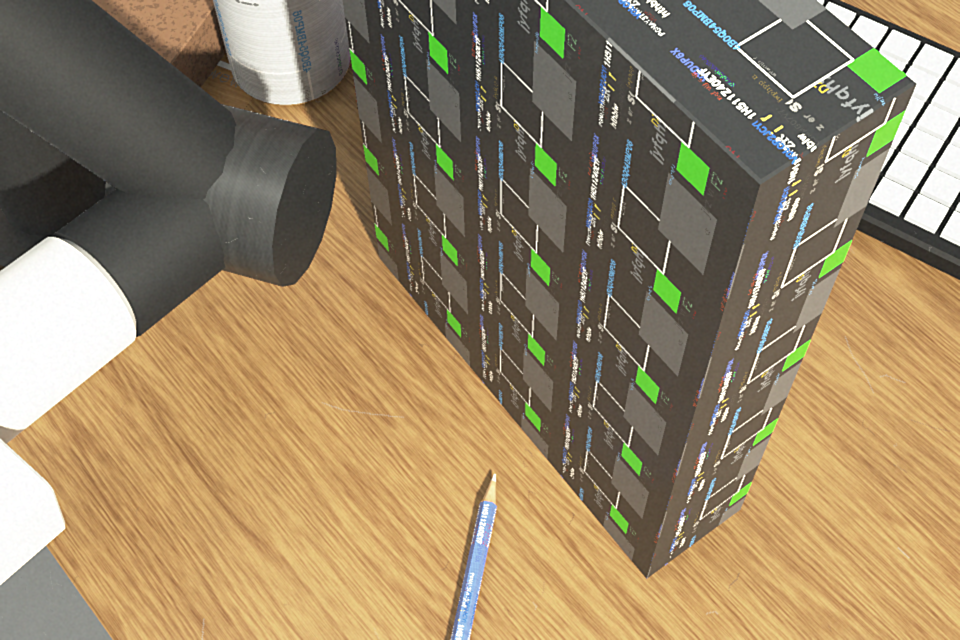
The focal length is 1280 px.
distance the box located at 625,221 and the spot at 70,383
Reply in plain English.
About 224 millimetres, straight-line.
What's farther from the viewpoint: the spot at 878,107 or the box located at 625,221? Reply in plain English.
The box located at 625,221 is the farther one.
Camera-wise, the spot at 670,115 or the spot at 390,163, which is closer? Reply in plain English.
That's the spot at 670,115.
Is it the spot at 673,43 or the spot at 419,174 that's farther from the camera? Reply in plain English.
Probably the spot at 419,174.
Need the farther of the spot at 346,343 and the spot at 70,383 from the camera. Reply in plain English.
The spot at 346,343 is the more distant one.
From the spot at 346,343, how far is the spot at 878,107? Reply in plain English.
roughly 343 millimetres
